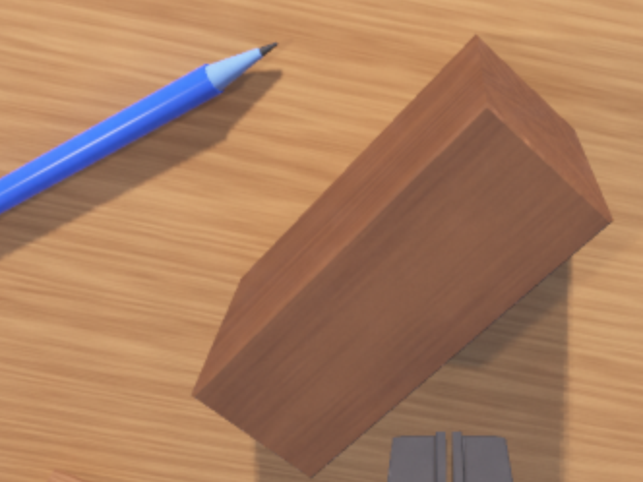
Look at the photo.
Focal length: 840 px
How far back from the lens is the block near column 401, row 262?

About 0.162 meters.

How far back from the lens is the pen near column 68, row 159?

About 0.211 meters.

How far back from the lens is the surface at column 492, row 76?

About 0.168 meters.

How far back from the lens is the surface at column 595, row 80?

About 0.192 meters.

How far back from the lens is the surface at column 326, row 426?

About 0.182 meters.

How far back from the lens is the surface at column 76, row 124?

About 0.215 meters.

